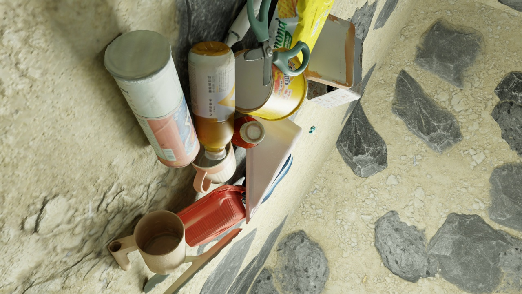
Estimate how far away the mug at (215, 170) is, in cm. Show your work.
Edges: (202, 146), (202, 193)
Physical size: about 8.7 cm
Size in the image = 193 - 146 = 47 px
Focal length: about 370 px
Distance = focal length * physical size / size in the image = 370 * 8.7 / 47 = 68.5 cm
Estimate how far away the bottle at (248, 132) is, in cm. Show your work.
Edges: (233, 132), (265, 132)
Physical size: about 5.5 cm
Size in the image = 265 - 233 = 32 px
Distance = focal length * physical size / size in the image = 370 * 5.5 / 32 = 63.6 cm
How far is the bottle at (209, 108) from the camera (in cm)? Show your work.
Edges: (211, 41), (212, 160)
Physical size: about 18.6 cm
Size in the image = sqrt((212 - 211)^2 + (160 - 41)^2) = 119 px
Distance = focal length * physical size / size in the image = 370 * 18.6 / 119 = 57.8 cm
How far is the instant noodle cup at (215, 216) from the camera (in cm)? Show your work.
Edges: (185, 232), (244, 193)
Physical size: about 15.2 cm
Size in the image = sqrt((244 - 185)^2 + (232 - 193)^2) = 71 px
Distance = focal length * physical size / size in the image = 370 * 15.2 / 71 = 79.2 cm
